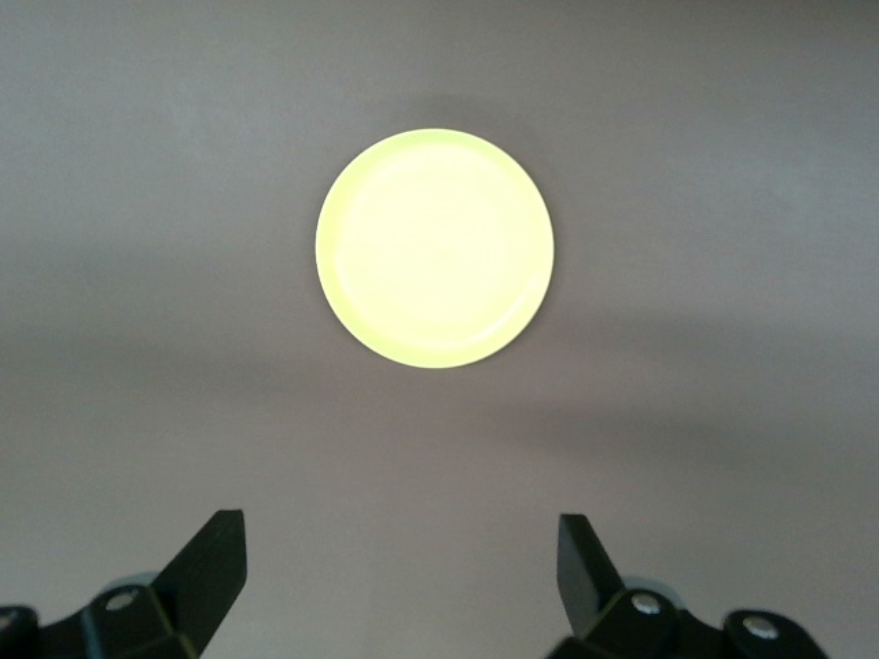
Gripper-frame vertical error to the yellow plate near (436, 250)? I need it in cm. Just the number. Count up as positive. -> 9.4
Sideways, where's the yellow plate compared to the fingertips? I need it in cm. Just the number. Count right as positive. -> 0.8
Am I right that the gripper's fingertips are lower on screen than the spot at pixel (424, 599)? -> no
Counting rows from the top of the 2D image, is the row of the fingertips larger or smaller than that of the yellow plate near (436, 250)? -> larger
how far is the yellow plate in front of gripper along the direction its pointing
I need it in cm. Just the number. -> 28.0
